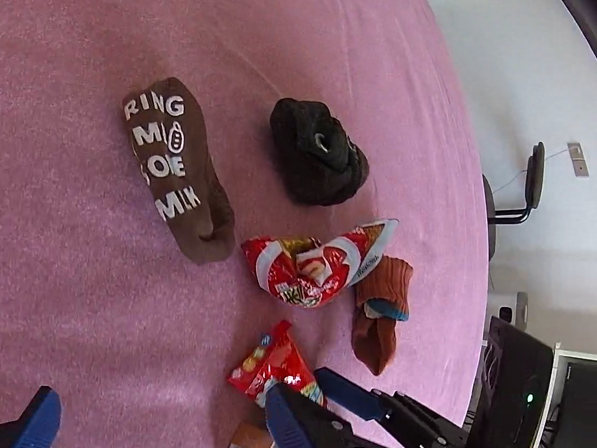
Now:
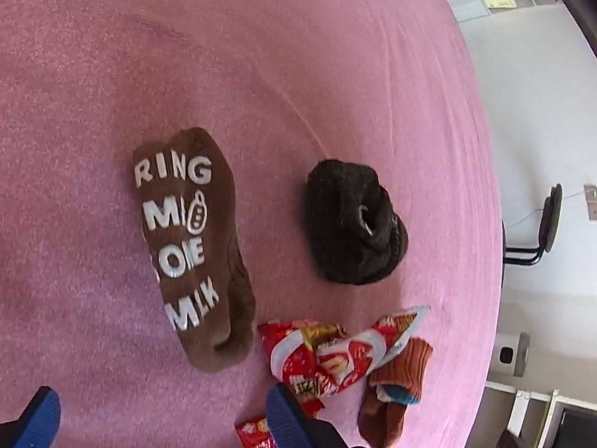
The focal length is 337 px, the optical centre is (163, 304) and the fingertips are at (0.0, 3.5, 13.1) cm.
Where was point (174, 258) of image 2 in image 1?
[159, 163]
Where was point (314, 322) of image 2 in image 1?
[290, 236]
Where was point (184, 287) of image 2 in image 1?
[169, 185]
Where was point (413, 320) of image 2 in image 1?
[383, 231]
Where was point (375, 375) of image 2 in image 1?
[359, 292]
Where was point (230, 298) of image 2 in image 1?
[210, 207]
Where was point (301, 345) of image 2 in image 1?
[280, 254]
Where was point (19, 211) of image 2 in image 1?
[34, 149]
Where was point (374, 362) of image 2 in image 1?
[351, 271]
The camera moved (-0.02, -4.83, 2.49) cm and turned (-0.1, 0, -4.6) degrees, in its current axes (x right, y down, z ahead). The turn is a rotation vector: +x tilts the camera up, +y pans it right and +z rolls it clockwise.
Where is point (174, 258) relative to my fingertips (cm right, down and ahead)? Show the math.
In image 1: (159, 163)
Lens distortion: too large to triangulate
Estimated depth ≈ 12.3 cm
Right of the camera = (x - centre x) · depth / focal length = (174 - 163) · 12.3 / 337 = 0.4 cm
Down from the camera = (y - centre y) · depth / focal length = (258 - 304) · 12.3 / 337 = -1.7 cm
From the fingertips = (right, down, depth) - fingertips = (0.4, -1.7, 12.3) - (0.0, 3.5, 13.1) = (0.4, -5.2, -0.8) cm
Between the fingers? no
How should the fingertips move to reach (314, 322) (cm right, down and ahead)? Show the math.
In image 1: (290, 236)
Lens distortion: small
Without the rotation = (290, 236) rotated by (0.1, 0, 4.6) degrees = (295, 246)
Parallax in y = 246 - 322 = -76 px
Pixels from centre = 246 - 304 = -58 px
Depth = (focal length · move down - pixels from centre · move ahead) / parallax = (337 · (-4.83) - (-58) · 2.49) / (-76) = (-1627.71 - (-144.42)) / (-76) = -1483.29 / (-76) = 19.5 cm
Right of the camera ≈ 9.5 cm
Down from the camera ≈ 1.2 cm
From the fingertips = (right, down, depth) - fingertips = (9.5, 1.2, 19.5) - (0.0, 3.5, 13.1) = (9.5, -2.3, 6.4) cm
Between the fingers? no
